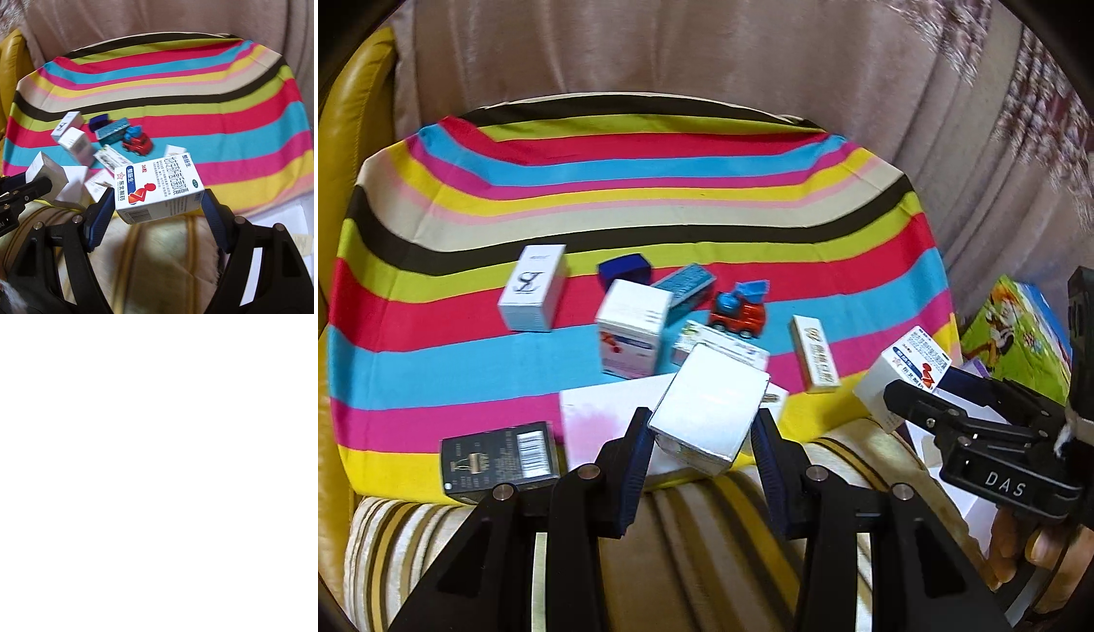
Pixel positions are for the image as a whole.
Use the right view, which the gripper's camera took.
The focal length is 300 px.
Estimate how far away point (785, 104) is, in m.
0.515
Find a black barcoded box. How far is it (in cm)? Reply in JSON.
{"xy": [500, 462], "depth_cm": 13.5}
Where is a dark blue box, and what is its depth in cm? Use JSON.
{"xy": [625, 269], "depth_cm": 26.9}
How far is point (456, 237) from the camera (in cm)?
28.4
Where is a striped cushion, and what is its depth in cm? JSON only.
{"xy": [697, 550], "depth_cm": 12.1}
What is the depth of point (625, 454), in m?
0.087
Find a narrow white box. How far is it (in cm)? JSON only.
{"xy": [815, 360], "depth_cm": 25.6}
